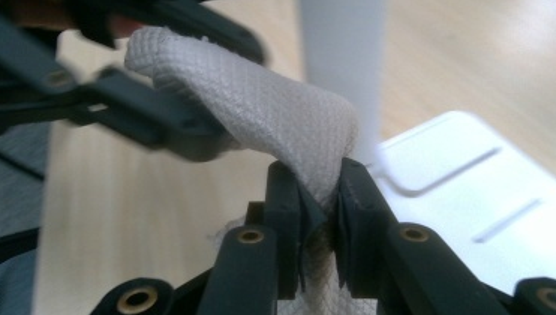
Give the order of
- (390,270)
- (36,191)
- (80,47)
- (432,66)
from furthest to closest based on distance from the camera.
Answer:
(36,191), (80,47), (432,66), (390,270)

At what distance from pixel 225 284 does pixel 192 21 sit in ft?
0.259

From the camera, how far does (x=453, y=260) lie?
6.0cm

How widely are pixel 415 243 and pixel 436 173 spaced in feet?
0.502

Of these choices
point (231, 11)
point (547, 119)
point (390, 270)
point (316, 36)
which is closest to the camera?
point (390, 270)

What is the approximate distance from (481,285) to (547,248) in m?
0.168

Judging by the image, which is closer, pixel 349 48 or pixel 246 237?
pixel 246 237

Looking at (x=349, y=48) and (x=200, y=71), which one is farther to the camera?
(x=349, y=48)

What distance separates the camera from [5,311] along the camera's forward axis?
201mm

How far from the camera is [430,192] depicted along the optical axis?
0.196 meters

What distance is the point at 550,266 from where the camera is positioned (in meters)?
0.167

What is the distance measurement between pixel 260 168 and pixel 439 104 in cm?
16.6

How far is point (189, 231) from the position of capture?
201mm

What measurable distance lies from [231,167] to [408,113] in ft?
0.500

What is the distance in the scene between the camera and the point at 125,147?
0.812 ft

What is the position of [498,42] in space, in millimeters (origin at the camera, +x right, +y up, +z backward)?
(233, 121, -340)

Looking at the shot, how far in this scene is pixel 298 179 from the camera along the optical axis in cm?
9.2

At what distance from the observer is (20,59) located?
94 mm

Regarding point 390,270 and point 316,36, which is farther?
point 316,36

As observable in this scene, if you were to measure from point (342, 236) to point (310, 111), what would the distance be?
0.037 meters

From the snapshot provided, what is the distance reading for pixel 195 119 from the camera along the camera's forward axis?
9.0 centimetres

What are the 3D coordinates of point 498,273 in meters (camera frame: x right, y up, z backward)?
(0.114, -0.060, -0.165)

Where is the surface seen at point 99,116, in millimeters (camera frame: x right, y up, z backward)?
(-47, 11, -86)
